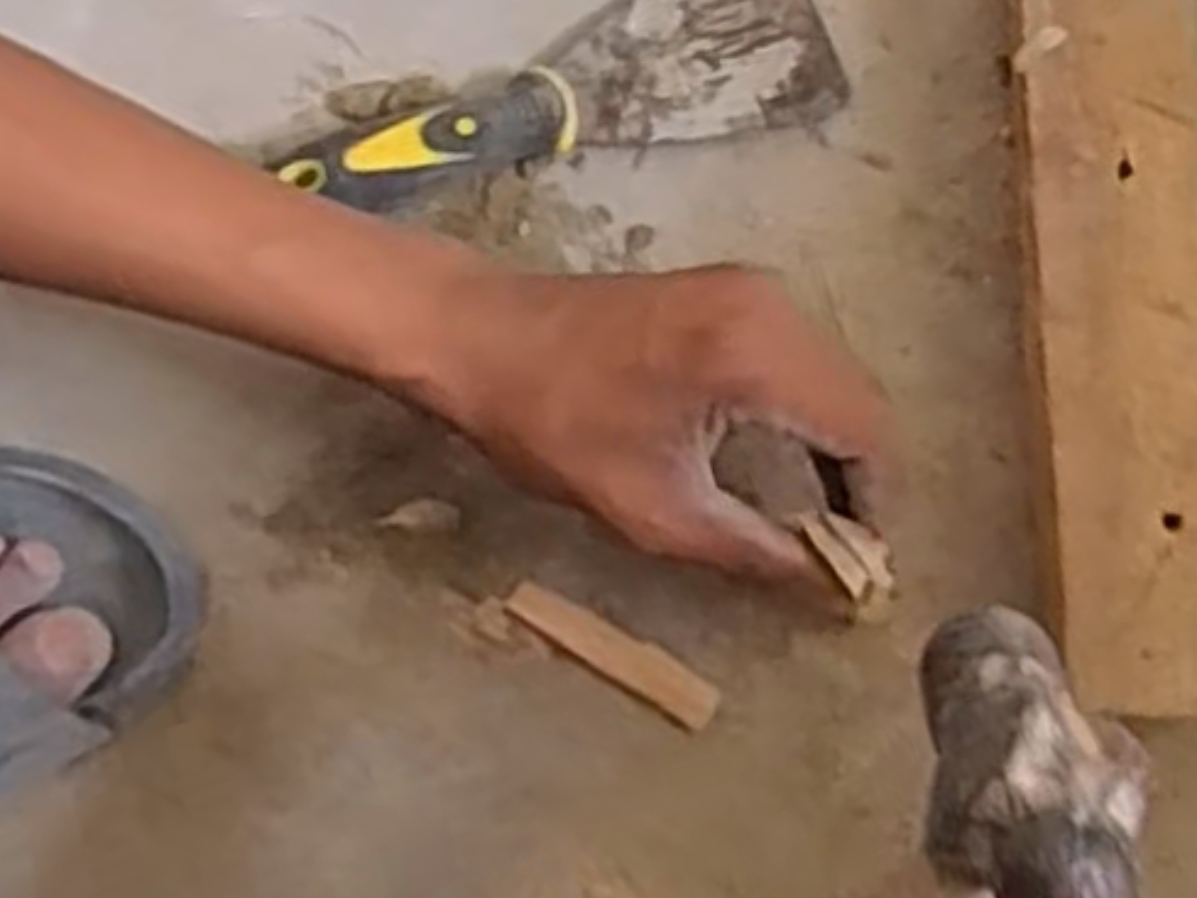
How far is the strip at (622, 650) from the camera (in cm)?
50.4
